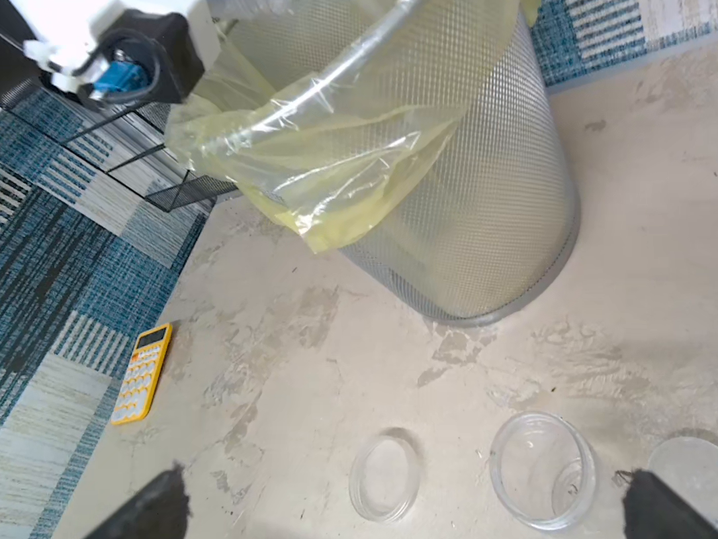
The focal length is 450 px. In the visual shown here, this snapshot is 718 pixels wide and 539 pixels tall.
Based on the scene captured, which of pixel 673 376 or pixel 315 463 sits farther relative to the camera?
pixel 315 463

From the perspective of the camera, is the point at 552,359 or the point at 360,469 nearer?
the point at 552,359

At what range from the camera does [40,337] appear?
30.70 inches

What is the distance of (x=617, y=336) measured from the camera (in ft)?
1.123

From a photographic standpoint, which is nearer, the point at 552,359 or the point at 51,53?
the point at 51,53

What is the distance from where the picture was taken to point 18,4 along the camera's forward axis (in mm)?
229

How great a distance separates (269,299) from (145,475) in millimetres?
263

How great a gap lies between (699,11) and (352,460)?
56.1cm

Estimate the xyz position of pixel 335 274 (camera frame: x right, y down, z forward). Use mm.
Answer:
(-28, 5, 600)

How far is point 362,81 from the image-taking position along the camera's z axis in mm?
215

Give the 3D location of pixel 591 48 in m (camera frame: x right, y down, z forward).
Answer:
(0.278, -0.245, 0.493)

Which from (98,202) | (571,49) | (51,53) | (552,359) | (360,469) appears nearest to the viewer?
(51,53)

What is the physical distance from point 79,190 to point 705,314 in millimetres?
926

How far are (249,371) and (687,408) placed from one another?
489 mm

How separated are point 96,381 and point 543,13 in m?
0.875

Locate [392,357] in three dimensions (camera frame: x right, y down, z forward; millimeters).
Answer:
(38, 85, 474)

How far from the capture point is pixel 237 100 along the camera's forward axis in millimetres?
376

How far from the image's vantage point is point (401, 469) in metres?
0.406

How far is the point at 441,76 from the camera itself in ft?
0.752

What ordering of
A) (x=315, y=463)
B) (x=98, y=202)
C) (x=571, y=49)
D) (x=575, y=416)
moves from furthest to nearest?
(x=98, y=202) > (x=571, y=49) > (x=315, y=463) > (x=575, y=416)

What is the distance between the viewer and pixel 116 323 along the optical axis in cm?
86.5

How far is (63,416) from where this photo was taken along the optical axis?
0.798 metres

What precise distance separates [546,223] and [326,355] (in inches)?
11.54
